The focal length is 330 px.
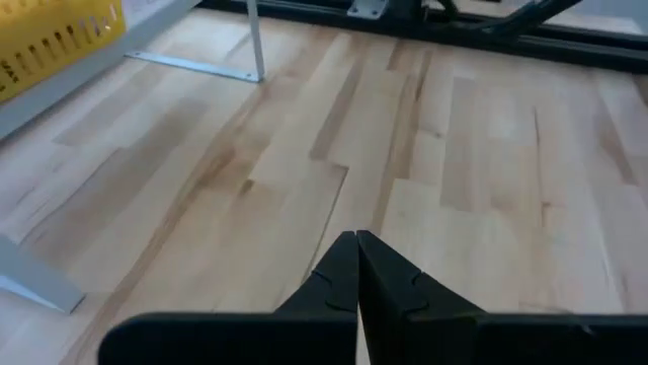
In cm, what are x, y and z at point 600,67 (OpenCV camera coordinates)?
(36.9, -16.0, 43.7)

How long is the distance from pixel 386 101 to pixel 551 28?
0.292 meters

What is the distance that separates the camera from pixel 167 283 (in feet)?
0.792

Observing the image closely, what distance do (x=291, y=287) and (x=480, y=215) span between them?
17.1 cm

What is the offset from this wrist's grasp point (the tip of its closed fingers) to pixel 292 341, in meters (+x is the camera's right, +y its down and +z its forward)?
(-0.014, -0.002, -0.074)

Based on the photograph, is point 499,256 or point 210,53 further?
point 210,53

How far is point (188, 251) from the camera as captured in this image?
25.8cm

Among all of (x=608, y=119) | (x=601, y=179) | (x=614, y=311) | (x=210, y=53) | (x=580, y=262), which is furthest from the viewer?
(x=210, y=53)

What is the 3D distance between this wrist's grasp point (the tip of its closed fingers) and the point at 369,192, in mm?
191

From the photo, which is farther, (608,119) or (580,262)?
(608,119)

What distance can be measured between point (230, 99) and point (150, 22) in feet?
0.531

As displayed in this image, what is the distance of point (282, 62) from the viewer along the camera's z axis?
0.444m

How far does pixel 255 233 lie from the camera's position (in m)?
0.269

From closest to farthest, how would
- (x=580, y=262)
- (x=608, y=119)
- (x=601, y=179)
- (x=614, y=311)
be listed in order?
(x=614, y=311) < (x=580, y=262) < (x=601, y=179) < (x=608, y=119)

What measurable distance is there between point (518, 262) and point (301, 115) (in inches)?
10.02

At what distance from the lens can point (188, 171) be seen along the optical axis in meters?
0.313

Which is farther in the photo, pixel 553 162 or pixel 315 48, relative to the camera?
pixel 315 48

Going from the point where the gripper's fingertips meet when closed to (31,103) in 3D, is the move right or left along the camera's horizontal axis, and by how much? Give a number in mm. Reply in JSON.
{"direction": "left", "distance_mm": 161}

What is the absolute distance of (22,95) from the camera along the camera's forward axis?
16.2 cm

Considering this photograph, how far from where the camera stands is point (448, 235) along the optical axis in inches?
10.58

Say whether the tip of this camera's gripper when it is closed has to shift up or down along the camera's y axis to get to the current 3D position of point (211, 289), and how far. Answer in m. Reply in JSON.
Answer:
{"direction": "down", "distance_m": 0.056}

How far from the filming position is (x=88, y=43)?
0.184 metres

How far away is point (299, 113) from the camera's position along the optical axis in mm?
372

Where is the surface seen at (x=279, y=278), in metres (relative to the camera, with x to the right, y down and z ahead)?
(-0.035, 0.069, 0.245)

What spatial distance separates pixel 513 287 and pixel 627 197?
6.34 inches

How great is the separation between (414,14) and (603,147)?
0.296m

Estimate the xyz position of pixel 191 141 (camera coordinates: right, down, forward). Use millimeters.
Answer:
(-141, -46, 341)
